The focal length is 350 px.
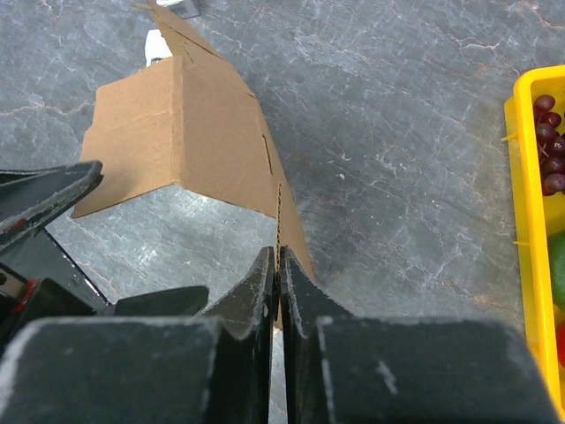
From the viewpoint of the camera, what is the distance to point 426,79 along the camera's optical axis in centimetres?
42.9

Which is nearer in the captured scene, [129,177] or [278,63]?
[129,177]

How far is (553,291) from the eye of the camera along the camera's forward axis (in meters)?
0.369

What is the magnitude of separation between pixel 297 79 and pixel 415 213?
228 mm

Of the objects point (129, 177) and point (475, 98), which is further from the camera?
point (475, 98)

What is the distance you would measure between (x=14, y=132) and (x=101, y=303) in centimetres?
27.9

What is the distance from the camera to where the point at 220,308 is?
8.4 centimetres

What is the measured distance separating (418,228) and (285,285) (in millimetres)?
374

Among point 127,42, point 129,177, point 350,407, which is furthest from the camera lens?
point 127,42

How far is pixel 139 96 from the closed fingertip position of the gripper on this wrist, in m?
0.104

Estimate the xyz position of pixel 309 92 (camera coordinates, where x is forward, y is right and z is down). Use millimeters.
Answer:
(446, 37, -155)

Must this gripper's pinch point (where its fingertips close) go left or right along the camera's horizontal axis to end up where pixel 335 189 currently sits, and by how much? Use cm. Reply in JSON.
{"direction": "right", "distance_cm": 7.3}

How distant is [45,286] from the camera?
0.185 metres

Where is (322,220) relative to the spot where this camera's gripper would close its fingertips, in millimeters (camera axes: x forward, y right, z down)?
(297, 56, -8)

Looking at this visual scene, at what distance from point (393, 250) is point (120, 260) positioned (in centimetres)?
36.9

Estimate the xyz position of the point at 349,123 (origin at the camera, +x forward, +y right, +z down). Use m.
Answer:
(0.441, 0.087, -0.114)

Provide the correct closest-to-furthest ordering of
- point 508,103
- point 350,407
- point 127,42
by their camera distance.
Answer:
point 350,407 → point 508,103 → point 127,42

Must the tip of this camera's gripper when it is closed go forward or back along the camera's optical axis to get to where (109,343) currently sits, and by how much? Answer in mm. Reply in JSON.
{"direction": "back", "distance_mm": 117}

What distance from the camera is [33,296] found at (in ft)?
0.578

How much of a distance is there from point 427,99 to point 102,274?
1.619ft

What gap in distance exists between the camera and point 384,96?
1.428 feet

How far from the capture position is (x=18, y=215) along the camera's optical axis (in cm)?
12.0

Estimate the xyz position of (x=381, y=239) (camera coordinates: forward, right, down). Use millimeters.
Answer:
(438, 128, 35)

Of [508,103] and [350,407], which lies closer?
[350,407]

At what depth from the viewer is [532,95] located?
389 millimetres

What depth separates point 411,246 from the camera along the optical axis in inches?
17.07
